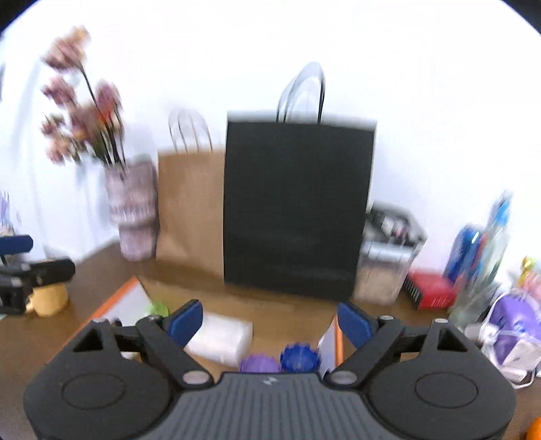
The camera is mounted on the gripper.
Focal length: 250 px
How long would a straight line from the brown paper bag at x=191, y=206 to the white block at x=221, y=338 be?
Roughly 30.3 centimeters.
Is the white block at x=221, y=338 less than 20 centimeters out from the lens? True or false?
False.
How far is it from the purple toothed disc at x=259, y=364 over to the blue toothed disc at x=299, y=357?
Roughly 5.6 centimeters.
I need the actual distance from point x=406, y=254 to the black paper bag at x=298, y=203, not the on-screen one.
Roughly 20.9 centimeters.
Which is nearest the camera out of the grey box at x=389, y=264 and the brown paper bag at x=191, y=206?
The grey box.
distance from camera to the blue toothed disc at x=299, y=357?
Roughly 31.6 centimeters.
